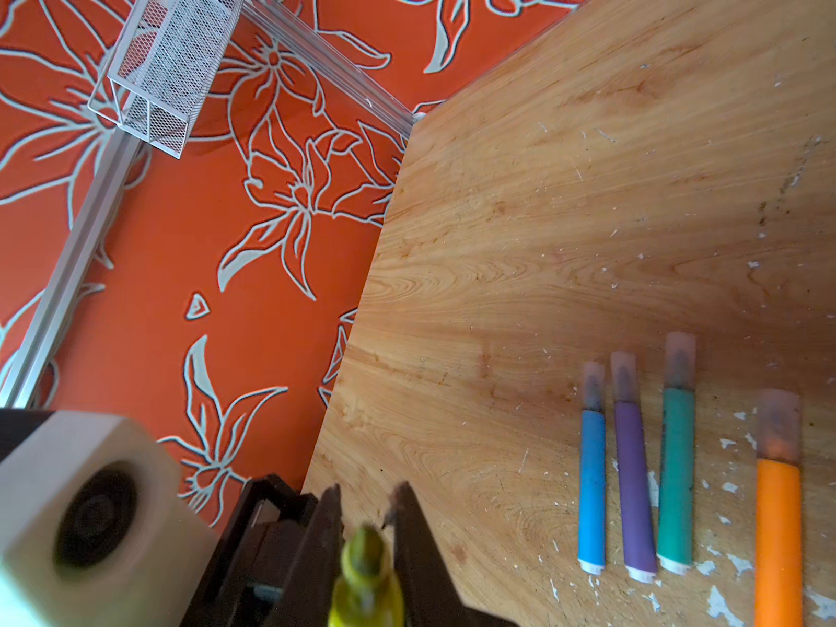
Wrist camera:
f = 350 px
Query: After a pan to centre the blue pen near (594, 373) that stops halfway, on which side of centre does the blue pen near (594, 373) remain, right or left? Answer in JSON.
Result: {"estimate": "right"}
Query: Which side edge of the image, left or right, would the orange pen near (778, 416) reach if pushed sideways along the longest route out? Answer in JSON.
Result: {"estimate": "left"}
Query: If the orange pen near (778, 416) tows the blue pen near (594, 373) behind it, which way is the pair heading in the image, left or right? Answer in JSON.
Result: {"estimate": "right"}
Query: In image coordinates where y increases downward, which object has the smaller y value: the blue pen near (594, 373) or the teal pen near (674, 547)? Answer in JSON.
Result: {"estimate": "the blue pen"}
